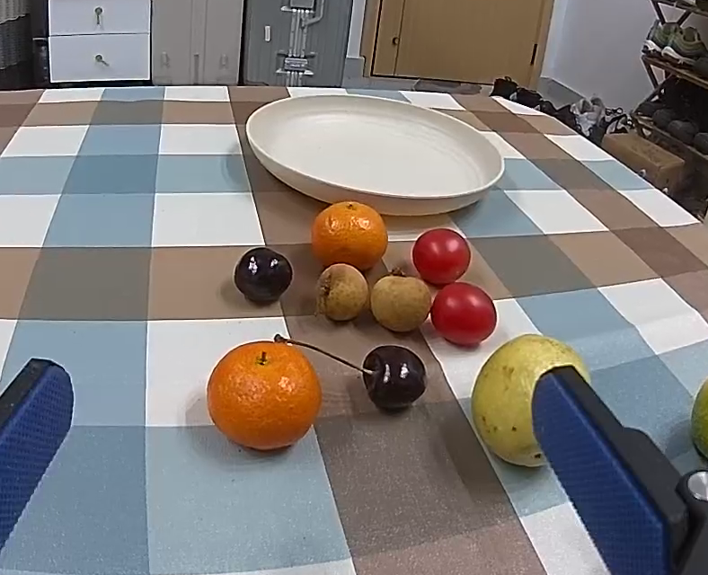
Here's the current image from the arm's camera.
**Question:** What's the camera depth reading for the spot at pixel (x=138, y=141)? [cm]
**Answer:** 40.7

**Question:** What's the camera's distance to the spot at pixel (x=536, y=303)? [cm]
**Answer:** 30.6

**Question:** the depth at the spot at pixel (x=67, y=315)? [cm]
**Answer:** 23.9

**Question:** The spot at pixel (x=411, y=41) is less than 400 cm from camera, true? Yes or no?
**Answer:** yes

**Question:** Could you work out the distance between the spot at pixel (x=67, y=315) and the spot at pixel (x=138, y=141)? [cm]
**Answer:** 21.7

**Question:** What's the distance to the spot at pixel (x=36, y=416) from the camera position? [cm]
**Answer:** 8.9

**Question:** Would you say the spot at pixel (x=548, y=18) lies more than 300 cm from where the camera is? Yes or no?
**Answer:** no

